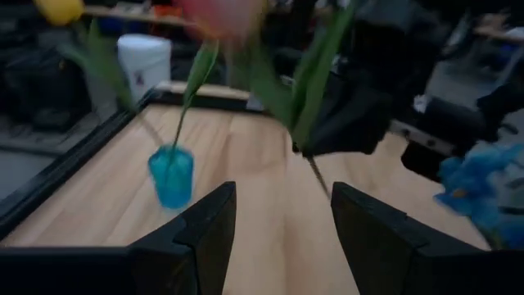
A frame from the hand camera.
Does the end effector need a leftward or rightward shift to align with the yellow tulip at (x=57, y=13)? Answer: left
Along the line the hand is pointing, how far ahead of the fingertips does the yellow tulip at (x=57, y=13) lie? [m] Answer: 0.205 m
